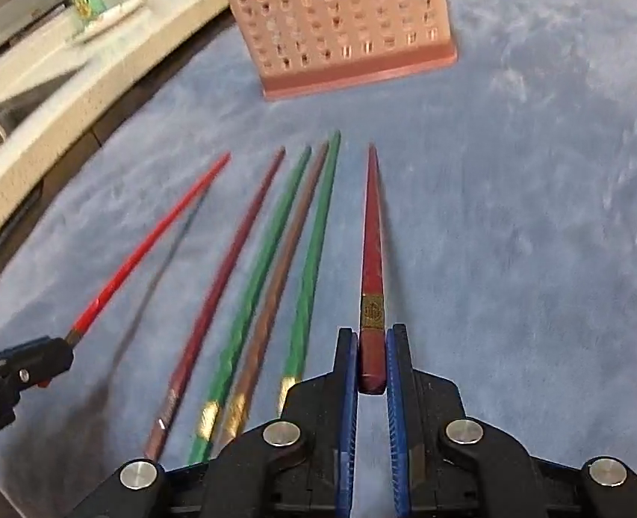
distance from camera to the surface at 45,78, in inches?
27.9 inches

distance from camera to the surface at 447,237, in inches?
9.7 inches

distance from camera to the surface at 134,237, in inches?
13.5 inches

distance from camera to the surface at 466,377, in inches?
7.6 inches

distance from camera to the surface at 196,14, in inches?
25.7 inches

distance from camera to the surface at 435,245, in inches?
9.7 inches

